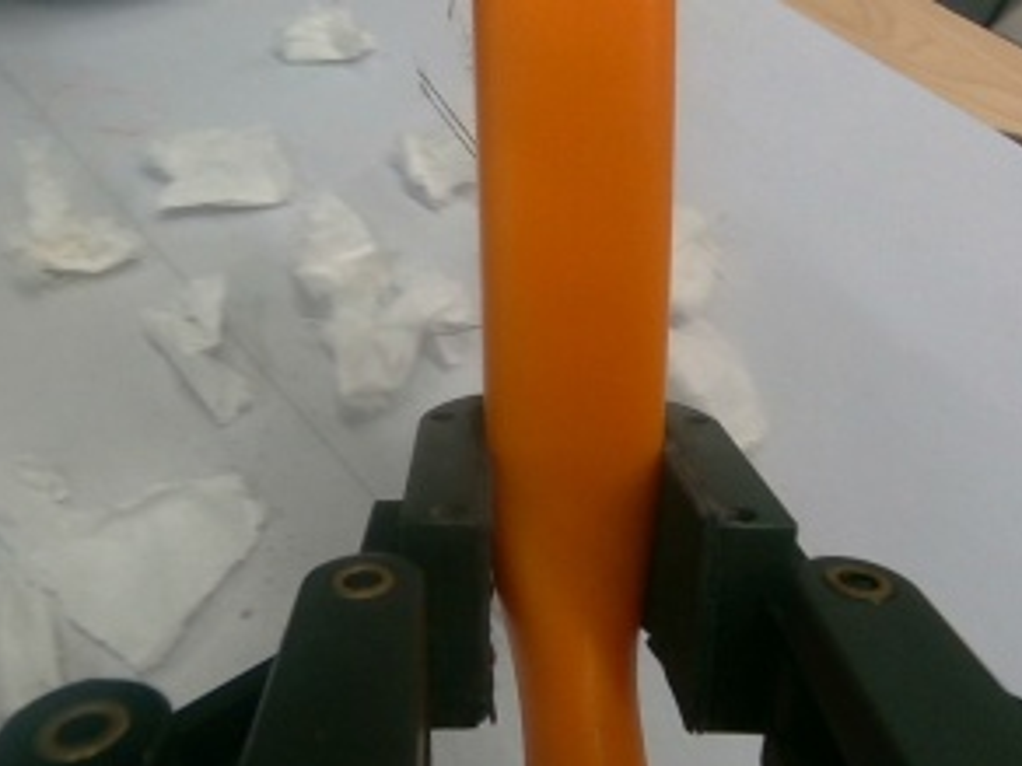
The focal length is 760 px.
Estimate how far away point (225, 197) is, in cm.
27.6
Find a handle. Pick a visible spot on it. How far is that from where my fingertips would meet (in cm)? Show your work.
Where the fingertips would meet: pixel (555, 463), depth ≈ 11.2 cm
Handle: pixel (572, 264), depth ≈ 8.3 cm
Forward = object depth - fingertip depth = 8.3 - 11.2 = -2.9 cm
Right of the fingertips ≈ 0.0 cm
Down from the fingertips ≈ -2.3 cm
Total distance = √(forward² + right² + down²) = √((-2.9)² + 0.0² + (-2.3)²) = 3.7 cm
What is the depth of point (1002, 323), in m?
0.27
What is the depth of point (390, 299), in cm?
24.4
